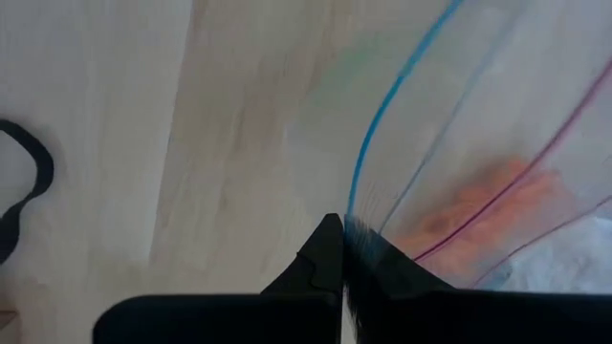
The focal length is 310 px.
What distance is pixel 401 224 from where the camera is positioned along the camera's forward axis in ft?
0.86

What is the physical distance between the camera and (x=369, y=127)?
23.6 cm

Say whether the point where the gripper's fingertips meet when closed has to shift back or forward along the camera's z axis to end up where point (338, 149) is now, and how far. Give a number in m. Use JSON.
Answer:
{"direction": "forward", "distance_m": 0.128}

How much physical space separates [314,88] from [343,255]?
6.50 inches

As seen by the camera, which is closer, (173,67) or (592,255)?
(173,67)

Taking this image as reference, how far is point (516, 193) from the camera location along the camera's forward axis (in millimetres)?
267

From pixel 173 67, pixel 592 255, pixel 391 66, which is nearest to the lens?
pixel 173 67

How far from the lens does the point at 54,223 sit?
219 mm

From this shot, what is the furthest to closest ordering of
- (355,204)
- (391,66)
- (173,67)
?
1. (355,204)
2. (391,66)
3. (173,67)

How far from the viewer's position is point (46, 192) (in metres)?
0.21

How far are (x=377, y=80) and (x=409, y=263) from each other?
185mm

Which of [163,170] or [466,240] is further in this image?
[466,240]

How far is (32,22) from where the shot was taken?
0.19 meters

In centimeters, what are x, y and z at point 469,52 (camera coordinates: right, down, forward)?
(12.1, -9.1, 23.2)

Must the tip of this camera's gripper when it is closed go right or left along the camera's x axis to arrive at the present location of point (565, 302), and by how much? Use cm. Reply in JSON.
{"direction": "right", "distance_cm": 1.8}

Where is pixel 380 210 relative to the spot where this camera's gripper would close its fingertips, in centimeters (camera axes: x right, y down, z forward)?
(4.8, 1.2, 14.6)

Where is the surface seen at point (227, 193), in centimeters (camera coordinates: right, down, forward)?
(-6.1, 1.5, 23.3)

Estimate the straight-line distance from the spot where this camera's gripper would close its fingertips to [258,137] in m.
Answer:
0.13

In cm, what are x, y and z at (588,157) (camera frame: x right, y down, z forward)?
(24.8, -1.4, 27.2)

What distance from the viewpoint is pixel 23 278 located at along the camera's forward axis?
22.5 centimetres

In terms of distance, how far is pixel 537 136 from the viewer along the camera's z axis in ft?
0.85

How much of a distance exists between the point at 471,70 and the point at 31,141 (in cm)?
31.3

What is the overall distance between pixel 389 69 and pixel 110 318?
228mm

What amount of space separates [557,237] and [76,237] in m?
0.40

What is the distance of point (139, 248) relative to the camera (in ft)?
0.76

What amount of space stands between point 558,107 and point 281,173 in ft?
0.77
